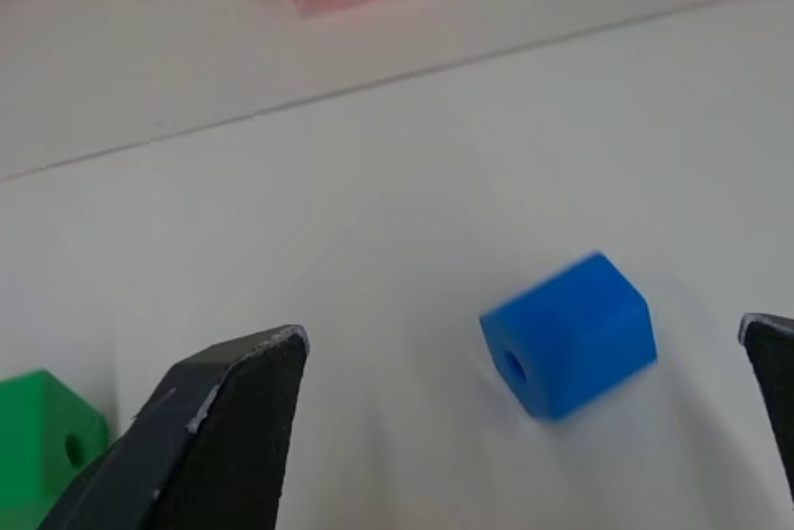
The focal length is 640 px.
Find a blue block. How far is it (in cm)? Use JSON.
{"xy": [569, 335], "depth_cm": 13.4}
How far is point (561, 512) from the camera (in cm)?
13.7
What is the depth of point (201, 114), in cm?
22.0
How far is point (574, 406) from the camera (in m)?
0.145
